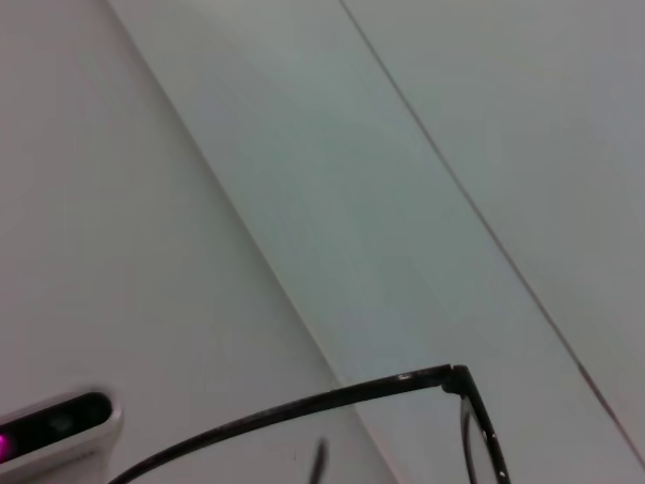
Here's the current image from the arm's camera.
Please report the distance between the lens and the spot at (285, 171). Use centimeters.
69.5 cm
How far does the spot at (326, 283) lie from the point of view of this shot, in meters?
0.731 m
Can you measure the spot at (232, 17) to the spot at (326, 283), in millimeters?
297 mm
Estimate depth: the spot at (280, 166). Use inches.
27.5 in
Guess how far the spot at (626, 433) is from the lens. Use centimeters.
49.9 cm
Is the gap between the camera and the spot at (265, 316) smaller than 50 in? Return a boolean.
True
